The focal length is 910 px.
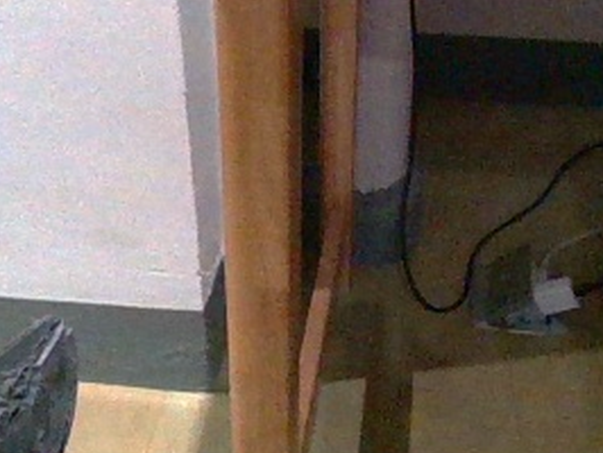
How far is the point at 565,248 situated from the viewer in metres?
1.205

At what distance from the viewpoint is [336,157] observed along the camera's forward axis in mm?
957

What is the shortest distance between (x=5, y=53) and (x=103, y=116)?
0.095 metres

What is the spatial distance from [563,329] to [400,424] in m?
0.254

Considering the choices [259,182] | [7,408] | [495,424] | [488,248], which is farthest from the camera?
[488,248]

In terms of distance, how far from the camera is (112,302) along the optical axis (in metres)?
0.905

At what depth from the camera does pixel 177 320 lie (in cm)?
90.7

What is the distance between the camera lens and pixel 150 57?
747 mm

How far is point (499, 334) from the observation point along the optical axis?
3.556 ft

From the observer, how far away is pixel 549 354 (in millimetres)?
1053

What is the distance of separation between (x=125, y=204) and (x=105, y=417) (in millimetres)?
281

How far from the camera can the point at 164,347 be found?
36.65 inches

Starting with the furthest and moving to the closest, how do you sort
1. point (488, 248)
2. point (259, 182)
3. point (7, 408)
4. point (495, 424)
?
1. point (488, 248)
2. point (495, 424)
3. point (259, 182)
4. point (7, 408)

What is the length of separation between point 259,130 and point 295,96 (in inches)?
1.15

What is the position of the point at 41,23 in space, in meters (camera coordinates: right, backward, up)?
(-0.211, -0.742, 0.166)

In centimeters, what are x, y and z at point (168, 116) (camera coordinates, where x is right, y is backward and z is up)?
(-11.2, -77.7, 9.5)

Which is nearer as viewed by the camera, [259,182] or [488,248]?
[259,182]

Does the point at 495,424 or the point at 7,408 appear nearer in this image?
the point at 7,408

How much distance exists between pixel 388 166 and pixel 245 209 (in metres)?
0.551

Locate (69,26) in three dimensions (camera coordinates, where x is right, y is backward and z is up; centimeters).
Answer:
(-18.9, -74.0, 16.4)

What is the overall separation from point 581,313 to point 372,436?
0.328 meters

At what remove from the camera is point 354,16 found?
85.7 centimetres
